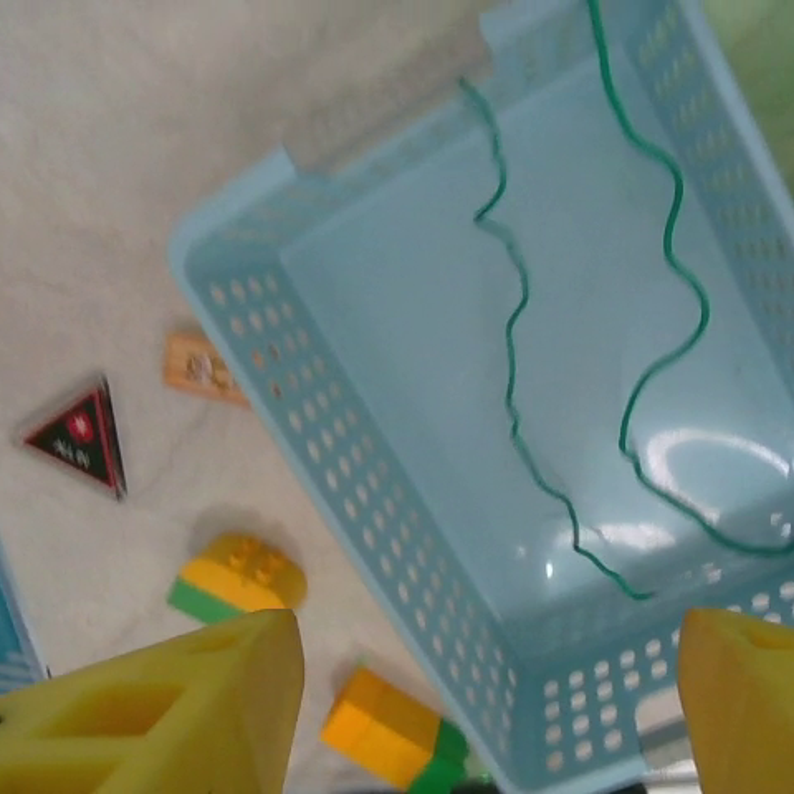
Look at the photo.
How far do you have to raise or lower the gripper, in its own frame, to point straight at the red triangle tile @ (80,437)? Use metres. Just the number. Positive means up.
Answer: -0.101
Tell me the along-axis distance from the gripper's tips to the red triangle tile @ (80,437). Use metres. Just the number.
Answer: 0.240
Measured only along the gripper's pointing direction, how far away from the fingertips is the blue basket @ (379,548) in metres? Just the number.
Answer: 0.160
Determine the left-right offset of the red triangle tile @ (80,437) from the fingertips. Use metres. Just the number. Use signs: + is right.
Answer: -0.221
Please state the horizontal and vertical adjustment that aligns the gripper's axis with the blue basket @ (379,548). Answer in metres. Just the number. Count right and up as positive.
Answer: [-0.046, -0.111]
